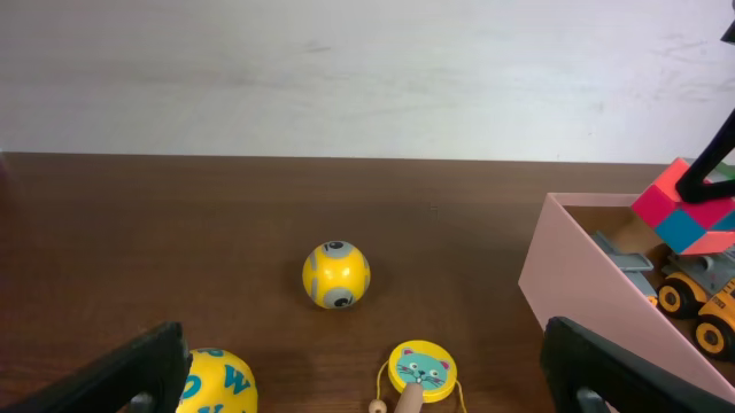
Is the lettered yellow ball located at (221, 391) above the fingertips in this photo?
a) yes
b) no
b
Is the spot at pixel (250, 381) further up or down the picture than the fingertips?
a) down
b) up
a
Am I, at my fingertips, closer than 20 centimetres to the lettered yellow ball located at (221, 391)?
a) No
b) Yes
b
